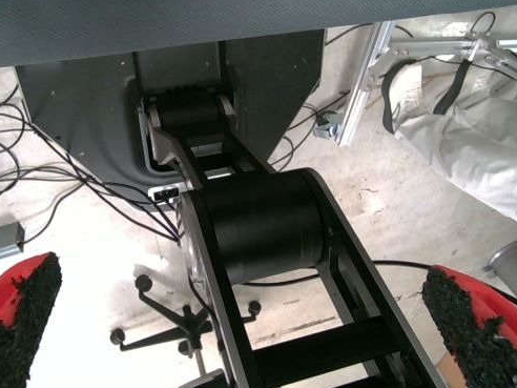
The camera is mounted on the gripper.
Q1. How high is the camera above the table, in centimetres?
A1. The camera is at 15.3 centimeters.

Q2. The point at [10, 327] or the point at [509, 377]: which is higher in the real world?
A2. The point at [509, 377] is higher.

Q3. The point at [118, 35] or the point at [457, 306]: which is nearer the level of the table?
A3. It's the point at [118, 35].

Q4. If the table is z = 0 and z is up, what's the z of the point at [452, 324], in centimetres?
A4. Its height is 12.0 centimeters.

